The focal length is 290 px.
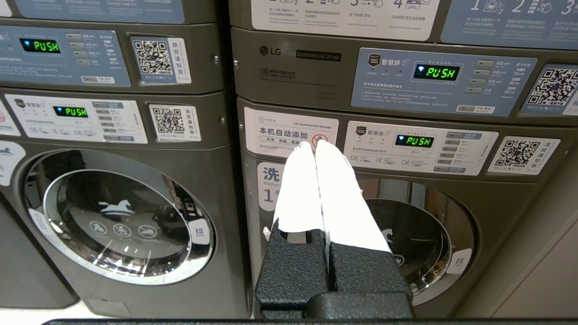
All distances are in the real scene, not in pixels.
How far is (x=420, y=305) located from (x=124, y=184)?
0.944m

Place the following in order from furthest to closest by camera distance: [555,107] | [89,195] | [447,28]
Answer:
1. [89,195]
2. [555,107]
3. [447,28]

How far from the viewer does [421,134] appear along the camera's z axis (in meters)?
0.567

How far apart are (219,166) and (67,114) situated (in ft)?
1.140

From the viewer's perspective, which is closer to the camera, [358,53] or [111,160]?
[358,53]

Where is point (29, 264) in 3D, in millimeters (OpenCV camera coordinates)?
(-952, 376, 1063)

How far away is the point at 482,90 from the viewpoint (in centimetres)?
51.0

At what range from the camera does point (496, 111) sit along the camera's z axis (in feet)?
1.749

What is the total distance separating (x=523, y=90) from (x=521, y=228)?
0.471 metres

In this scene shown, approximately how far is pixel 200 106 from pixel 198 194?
260mm

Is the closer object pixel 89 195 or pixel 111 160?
pixel 111 160

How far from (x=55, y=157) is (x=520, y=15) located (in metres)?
0.998

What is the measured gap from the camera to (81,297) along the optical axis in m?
1.137

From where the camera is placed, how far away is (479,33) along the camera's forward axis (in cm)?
45.8

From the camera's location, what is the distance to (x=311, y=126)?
1.946 ft

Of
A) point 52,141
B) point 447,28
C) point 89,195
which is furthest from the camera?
point 89,195

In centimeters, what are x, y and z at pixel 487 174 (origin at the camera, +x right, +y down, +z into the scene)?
(42.0, 2.7, 62.3)

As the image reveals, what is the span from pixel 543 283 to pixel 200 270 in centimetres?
102.5

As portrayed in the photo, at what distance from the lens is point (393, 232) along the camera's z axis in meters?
0.765

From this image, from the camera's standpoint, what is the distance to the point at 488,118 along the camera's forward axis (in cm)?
54.1

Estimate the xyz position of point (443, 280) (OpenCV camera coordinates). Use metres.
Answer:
(0.449, 0.350, 0.857)

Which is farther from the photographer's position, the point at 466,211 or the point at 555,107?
the point at 466,211

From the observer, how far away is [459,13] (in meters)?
0.444
